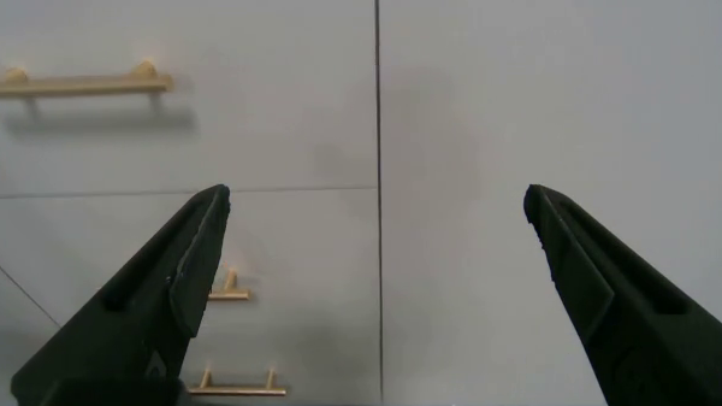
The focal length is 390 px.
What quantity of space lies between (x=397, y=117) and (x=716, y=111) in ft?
0.813

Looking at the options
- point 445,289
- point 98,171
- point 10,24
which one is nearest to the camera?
point 10,24

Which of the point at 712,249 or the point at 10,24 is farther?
the point at 712,249

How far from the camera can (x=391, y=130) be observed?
320 millimetres

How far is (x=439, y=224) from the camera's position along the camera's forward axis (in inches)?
15.71

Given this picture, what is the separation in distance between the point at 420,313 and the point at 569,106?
309mm

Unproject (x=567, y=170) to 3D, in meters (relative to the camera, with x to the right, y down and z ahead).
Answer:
(0.183, -0.029, 0.353)

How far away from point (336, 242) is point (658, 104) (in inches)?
11.80

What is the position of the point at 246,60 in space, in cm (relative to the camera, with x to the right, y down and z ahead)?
(-8.0, -9.9, 27.1)

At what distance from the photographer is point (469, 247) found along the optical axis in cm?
42.5

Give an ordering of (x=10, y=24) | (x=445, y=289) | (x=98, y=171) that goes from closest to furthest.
(x=10, y=24) < (x=98, y=171) < (x=445, y=289)

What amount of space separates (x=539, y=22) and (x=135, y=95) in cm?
28.8

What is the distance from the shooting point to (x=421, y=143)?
0.330 metres

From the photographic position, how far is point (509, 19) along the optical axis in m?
0.261

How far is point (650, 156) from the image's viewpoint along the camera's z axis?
34.4 cm

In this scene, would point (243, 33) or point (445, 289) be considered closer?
point (243, 33)

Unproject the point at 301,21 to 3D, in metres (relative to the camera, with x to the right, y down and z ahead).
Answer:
(-0.039, -0.118, 0.256)

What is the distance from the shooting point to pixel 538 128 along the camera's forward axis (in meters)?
0.323

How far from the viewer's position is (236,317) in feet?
1.631

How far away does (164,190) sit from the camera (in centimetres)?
34.9

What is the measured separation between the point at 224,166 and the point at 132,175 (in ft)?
0.264

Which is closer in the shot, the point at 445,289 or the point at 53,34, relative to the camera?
the point at 53,34

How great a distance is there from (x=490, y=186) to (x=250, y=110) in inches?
8.69
